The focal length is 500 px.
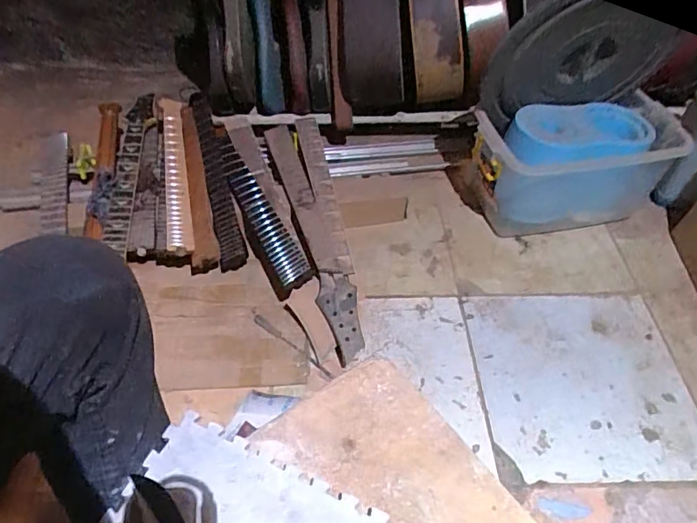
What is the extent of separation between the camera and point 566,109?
1125mm

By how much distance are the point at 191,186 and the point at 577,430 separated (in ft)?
2.924

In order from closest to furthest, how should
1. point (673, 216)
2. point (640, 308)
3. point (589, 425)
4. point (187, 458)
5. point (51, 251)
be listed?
point (51, 251) → point (187, 458) → point (589, 425) → point (640, 308) → point (673, 216)

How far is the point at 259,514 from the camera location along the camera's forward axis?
1.456 ft

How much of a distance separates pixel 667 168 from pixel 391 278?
0.646 meters

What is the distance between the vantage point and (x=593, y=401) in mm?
949

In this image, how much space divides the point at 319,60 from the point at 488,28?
399mm

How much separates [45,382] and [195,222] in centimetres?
73.6

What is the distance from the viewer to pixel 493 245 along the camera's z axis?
46.96 inches

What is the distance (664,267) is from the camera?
114.6 cm

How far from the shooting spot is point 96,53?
1.735 m

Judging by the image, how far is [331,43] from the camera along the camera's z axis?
1158mm

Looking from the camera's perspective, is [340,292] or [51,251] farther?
[340,292]

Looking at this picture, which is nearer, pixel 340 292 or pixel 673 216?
pixel 340 292

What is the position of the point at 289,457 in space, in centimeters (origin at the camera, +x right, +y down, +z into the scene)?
(-5.8, 19.2, 48.4)

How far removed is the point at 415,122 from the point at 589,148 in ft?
1.500

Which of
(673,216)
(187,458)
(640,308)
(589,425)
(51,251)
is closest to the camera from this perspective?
(51,251)

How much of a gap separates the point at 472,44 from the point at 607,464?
925mm

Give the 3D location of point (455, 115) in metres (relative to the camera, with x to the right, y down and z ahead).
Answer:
(0.286, -0.394, 1.367)

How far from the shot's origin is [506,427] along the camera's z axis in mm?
913

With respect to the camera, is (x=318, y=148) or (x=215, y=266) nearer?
(x=215, y=266)

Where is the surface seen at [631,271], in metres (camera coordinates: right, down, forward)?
(0.632, 0.022, 1.145)

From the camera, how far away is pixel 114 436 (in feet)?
1.406
